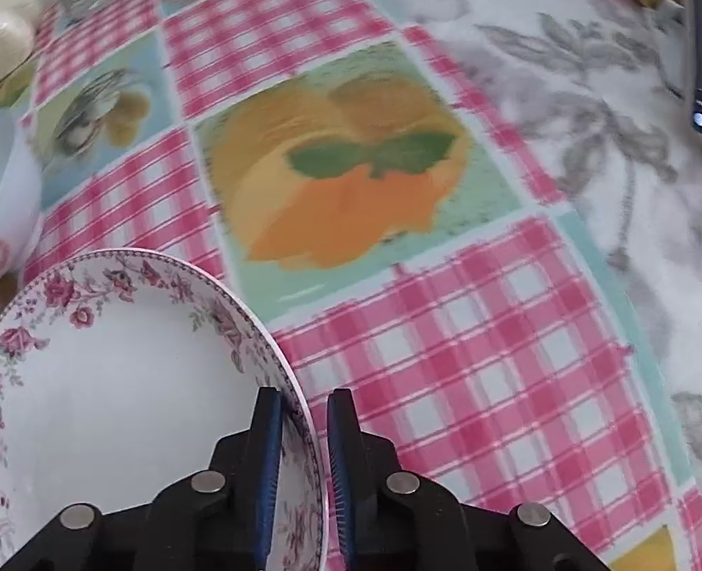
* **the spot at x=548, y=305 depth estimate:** 14.1 centimetres
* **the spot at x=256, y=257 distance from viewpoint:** 16.5 centimetres
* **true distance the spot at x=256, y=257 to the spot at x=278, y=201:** 2.6 centimetres
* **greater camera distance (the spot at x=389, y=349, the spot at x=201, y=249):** the spot at x=201, y=249
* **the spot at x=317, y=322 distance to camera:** 15.2 centimetres
